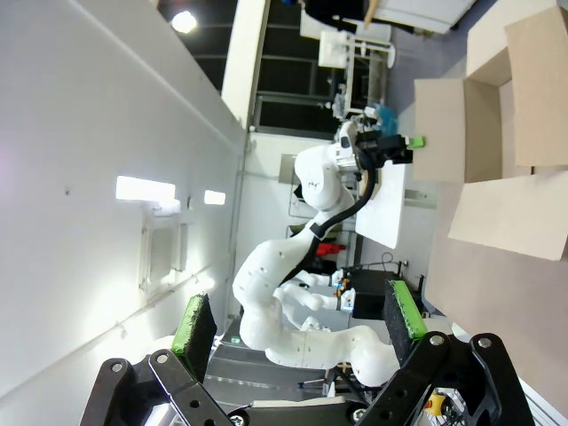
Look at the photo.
Please tell me the depth of the box at (497, 132) as seen from the camera. In mm, please. Format: JSON Answer: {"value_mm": 600}
Distance, the box at (497, 132) to the spot at (430, 122) (mm)? Format: JSON Answer: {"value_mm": 162}
Quick one: depth of the spot at (299, 341) (mm)? Format: JSON Answer: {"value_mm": 841}
